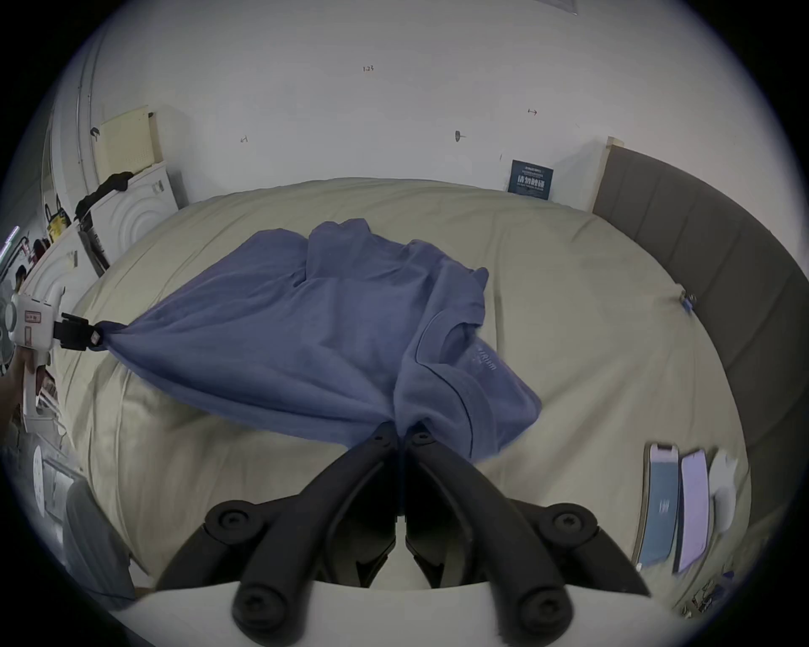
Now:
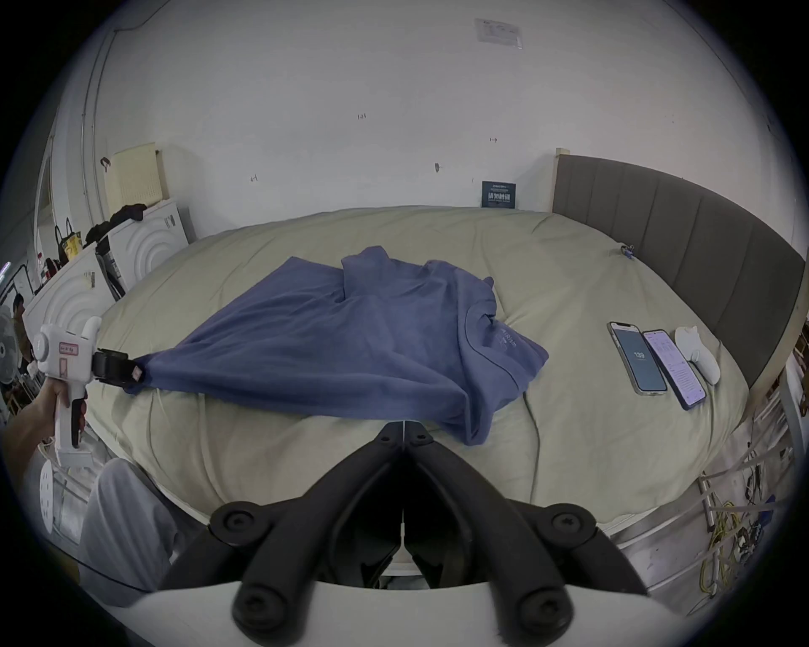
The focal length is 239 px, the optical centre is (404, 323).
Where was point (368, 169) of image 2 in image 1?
[373, 133]
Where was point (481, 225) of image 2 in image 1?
[503, 220]
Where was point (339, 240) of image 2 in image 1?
[304, 228]
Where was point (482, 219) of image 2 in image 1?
[505, 212]
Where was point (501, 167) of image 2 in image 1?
[538, 148]
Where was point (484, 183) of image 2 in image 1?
[515, 163]
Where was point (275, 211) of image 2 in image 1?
[266, 176]
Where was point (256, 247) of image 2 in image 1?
[221, 227]
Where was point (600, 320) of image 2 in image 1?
[639, 445]
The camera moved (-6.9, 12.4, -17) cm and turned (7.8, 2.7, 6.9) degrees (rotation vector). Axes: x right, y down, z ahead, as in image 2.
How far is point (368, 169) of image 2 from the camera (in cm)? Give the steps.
Match in image 1: (373, 133)
Lens distortion: too large to triangulate
Depth ≈ 99.1 cm
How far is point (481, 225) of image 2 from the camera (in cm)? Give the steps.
Match in image 1: (503, 220)
Lens distortion: too large to triangulate
Depth ≈ 68.0 cm
